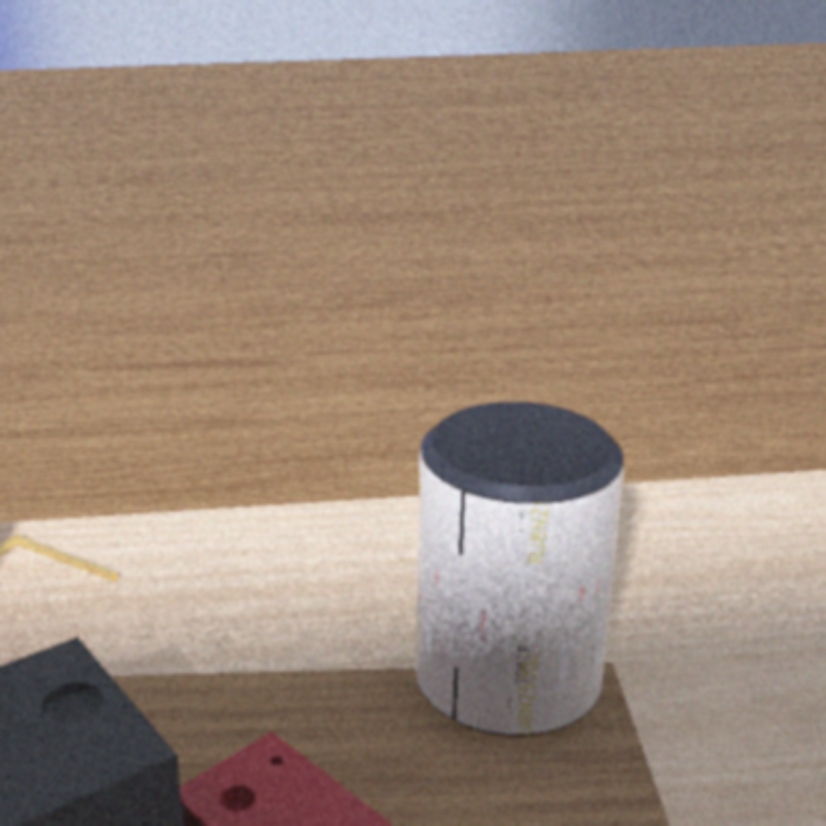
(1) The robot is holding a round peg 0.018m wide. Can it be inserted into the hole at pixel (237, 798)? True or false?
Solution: False
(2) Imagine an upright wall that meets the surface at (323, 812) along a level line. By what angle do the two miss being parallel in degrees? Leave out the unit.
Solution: 90
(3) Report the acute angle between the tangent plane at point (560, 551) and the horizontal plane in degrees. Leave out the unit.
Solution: 90
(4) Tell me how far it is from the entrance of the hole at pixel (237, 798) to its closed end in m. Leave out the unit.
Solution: 0.009
